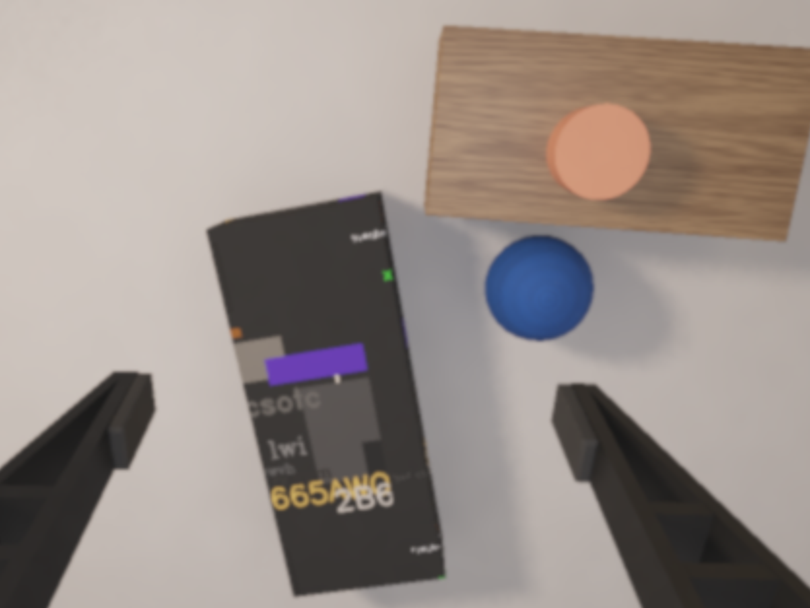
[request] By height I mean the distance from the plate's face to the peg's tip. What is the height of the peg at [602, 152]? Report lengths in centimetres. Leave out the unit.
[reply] 2.1
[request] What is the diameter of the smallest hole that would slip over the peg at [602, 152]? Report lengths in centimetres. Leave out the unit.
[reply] 4.1
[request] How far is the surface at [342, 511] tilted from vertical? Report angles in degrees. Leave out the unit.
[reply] 90
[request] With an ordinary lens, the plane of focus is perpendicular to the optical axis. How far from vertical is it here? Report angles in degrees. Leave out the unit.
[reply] 77
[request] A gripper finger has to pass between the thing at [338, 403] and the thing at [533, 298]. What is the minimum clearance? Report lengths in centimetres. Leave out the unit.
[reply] 4.6
